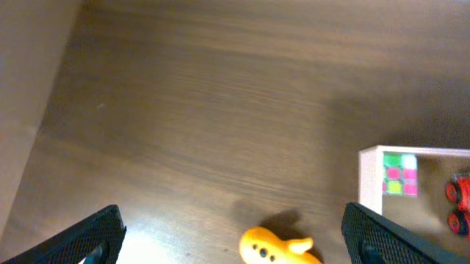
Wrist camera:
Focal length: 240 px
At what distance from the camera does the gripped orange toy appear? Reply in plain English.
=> About 13.8 inches from the camera.
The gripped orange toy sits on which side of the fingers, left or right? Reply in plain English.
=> The gripped orange toy? right.
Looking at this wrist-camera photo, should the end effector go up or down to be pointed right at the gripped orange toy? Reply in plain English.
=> I'd say down.
